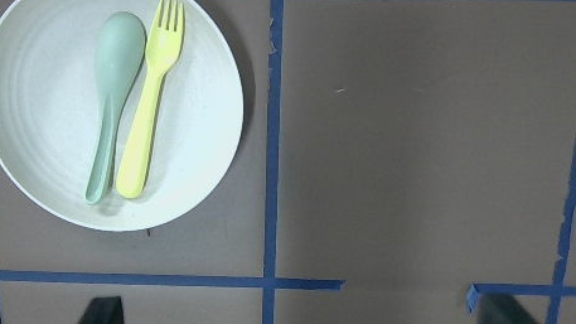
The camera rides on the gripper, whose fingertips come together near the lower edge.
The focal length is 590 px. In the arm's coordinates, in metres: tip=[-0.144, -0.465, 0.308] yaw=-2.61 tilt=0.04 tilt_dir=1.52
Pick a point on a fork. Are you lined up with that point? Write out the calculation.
Fork: pixel (164, 43)
Spot straight below the gripper: (288, 122)
Offset right in the picture ~ -0.093 m
Offset up in the picture ~ 0.063 m
Picture right, in the arm's axes = (cos(yaw), sin(yaw)) = (cos(-2.61), sin(-2.61)) = (-0.862, -0.507)
Picture up, in the arm's axes = (-sin(yaw), cos(yaw)) = (0.507, -0.862)
Move = offset right * picture right + offset up * picture up = -0.093 * (-0.862, -0.507) + 0.063 * (0.507, -0.862) = (0.112, -0.007) m
Goal = tip + move = (-0.144, -0.465) + (0.112, -0.007) = (-0.032, -0.472) m
Distance to move = sqrt(0.112**2 + (-0.007)**2) = 0.112 m
Lined up (within 0.02 m)? 0.112 >= 0.02, so no
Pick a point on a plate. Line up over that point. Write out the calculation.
Plate: pixel (38, 98)
Spot straight below the gripper: (288, 122)
Offset right in the picture ~ -0.198 m
Offset up in the picture ~ 0.021 m
Picture right, in the arm's axes = (cos(yaw), sin(yaw)) = (cos(-2.61), sin(-2.61)) = (-0.862, -0.507)
Picture up, in the arm's axes = (-sin(yaw), cos(yaw)) = (0.507, -0.862)
Move = offset right * picture right + offset up * picture up = -0.198 * (-0.862, -0.507) + 0.021 * (0.507, -0.862) = (0.181, 0.082) m
Goal = tip + move = (-0.144, -0.465) + (0.181, 0.082) = (0.037, -0.383) m
Distance to move = sqrt(0.181**2 + 0.082**2) = 0.199 m
Lined up before the move (within 0.02 m)? 0.199 >= 0.02, so no
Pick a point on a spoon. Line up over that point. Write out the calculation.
Spoon: pixel (122, 37)
Spot straight below the gripper: (288, 122)
Offset right in the picture ~ -0.124 m
Offset up in the picture ~ 0.068 m
Picture right, in the arm's axes = (cos(yaw), sin(yaw)) = (cos(-2.61), sin(-2.61)) = (-0.862, -0.507)
Picture up, in the arm's axes = (-sin(yaw), cos(yaw)) = (0.507, -0.862)
Move = offset right * picture right + offset up * picture up = -0.124 * (-0.862, -0.507) + 0.068 * (0.507, -0.862) = (0.141, 0.004) m
Goal = tip + move = (-0.144, -0.465) + (0.141, 0.004) = (-0.003, -0.461) m
Distance to move = sqrt(0.141**2 + 0.004**2) = 0.141 m
Lined up before the move (within 0.02 m)? 0.141 >= 0.02, so no
